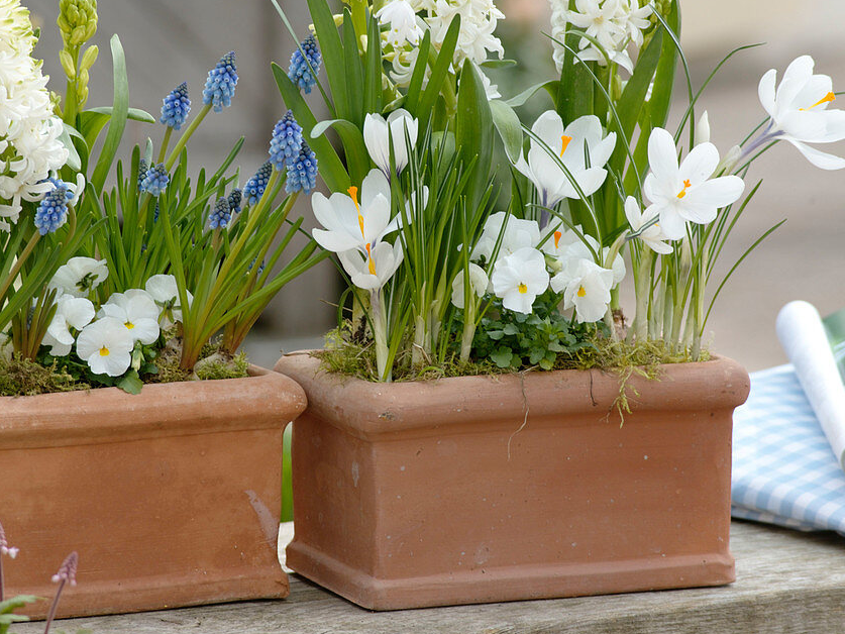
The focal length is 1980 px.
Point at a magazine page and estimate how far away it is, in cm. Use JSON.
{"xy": [820, 379], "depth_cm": 136.9}
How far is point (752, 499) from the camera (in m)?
1.302
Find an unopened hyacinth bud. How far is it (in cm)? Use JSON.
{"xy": [78, 15], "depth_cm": 111.8}
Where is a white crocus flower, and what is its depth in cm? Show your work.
Position in the image: (806, 112)
Edges: (774, 70), (841, 168)
Size in pixels = √((841 - 774)² + (168 - 70)²) = 119 px
True size ≈ 6.9 cm
Distance from the camera = focal length · true size / size in pixels = 1980 · 6.9 / 119 = 114.8 cm
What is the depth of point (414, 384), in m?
1.132
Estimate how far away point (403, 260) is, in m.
1.151
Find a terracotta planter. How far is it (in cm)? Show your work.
Position in the image: (512, 486)
Edges: (296, 492), (729, 476)
Size in pixels = √((729 - 296)² + (492 - 476)²) = 433 px
True size ≈ 25.4 cm
Distance from the camera = focal length · true size / size in pixels = 1980 · 25.4 / 433 = 116.1 cm
